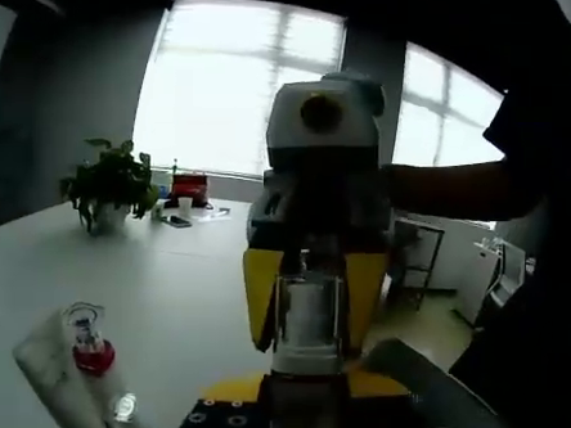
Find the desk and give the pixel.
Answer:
(27, 288)

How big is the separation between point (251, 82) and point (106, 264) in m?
2.141

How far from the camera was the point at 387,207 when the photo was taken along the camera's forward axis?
0.159m

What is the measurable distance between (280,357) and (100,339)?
182 mm

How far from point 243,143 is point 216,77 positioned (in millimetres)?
694

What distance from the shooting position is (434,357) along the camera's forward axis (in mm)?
1525

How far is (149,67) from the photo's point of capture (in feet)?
6.808

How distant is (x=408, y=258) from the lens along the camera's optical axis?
2.366m

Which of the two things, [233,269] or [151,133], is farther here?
[151,133]

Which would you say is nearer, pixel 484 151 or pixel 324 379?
pixel 324 379

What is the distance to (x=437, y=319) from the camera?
2.094m

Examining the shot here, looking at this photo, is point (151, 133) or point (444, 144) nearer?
point (151, 133)

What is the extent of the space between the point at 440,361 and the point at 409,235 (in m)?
1.187

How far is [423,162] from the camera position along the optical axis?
8.481 ft

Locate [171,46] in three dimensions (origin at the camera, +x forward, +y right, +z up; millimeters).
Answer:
(2099, -1085, 1660)

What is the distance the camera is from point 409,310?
2223mm

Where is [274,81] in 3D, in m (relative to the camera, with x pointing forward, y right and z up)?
(2.292, -0.102, 1.229)

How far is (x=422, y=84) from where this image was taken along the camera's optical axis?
241.5 centimetres
